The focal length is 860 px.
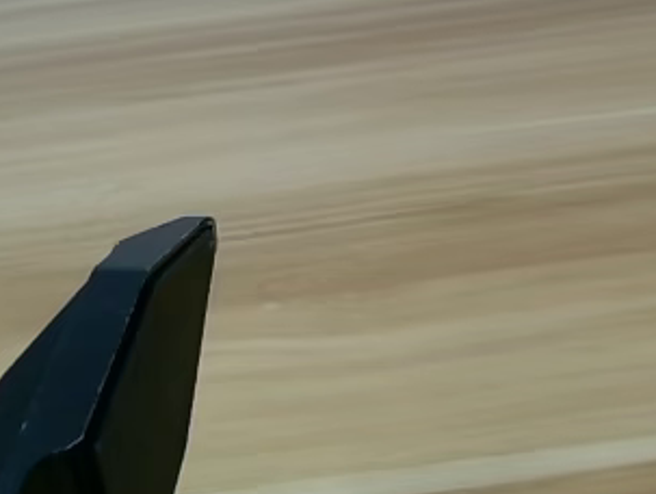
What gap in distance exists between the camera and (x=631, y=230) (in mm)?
274

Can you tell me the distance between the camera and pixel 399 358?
0.804 feet

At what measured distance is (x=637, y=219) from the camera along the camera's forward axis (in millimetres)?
277

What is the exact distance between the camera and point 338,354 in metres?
0.248

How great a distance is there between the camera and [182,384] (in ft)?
0.376

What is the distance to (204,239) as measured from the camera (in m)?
0.122

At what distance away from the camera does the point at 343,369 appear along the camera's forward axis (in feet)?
0.802

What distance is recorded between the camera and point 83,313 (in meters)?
0.097

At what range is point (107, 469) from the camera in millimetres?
86
